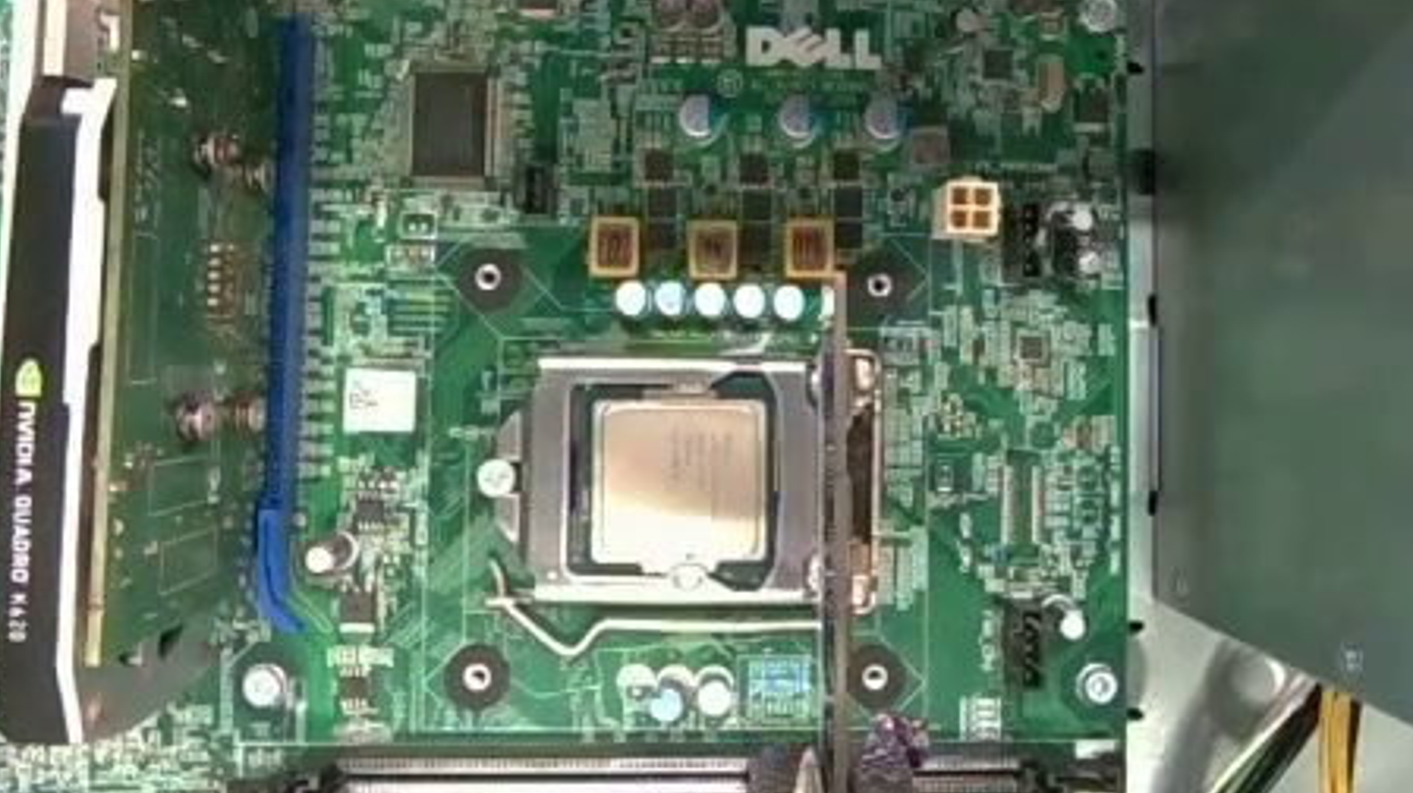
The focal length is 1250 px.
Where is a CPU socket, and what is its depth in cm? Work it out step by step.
Position in the image: (675, 470)
Opposite edges: (656, 605), (662, 360)
Size in pixels = sqrt((662 - 656)^2 + (605 - 360)^2) = 245 px
Actual size ≈ 4.6 cm
Distance = focal length * actual size / size in pixels = 1250 * 4.6 / 245 = 23.5 cm
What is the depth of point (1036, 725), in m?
0.241
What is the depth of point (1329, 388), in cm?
18.8
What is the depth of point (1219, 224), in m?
0.228
